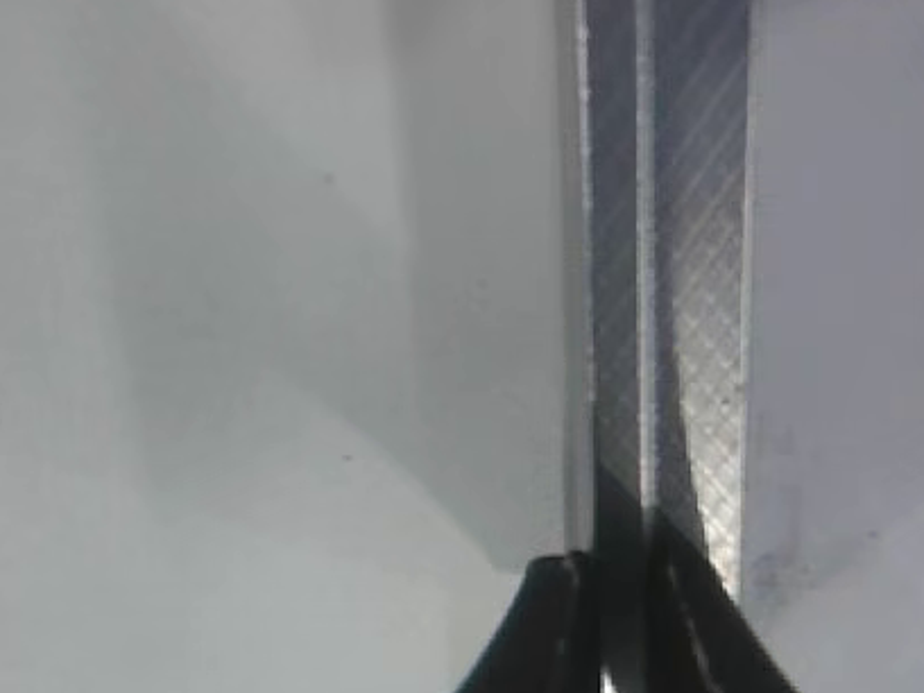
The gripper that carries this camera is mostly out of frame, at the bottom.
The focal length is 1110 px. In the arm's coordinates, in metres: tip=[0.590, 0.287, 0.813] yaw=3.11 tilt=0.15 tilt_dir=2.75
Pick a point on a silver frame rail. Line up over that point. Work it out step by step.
Silver frame rail: pixel (669, 291)
Going straight down, the gripper lands at: (615, 629)
Gap right in the picture ≈ 0.005 m
Gap up in the picture ≈ 0.041 m
Picture right, in the arm's axes = (cos(yaw), sin(yaw)) = (cos(3.11), sin(3.11)) = (-1.000, 0.032)
Picture up, in the arm's axes = (-sin(yaw), cos(yaw)) = (-0.032, -1.000)
Move = gap right × picture right + gap up × picture up = 0.005 × (-1.000, 0.032) + 0.041 × (-0.032, -1.000) = (-0.006, -0.041) m
Target = tip + move = (0.590, 0.287) + (-0.006, -0.041) = (0.584, 0.246) m
Length of the move = √((-0.006)² + (-0.041)²) = 0.041 m
Already lined up (within 0.02 m)? 0.041 ≥ 0.02, so no
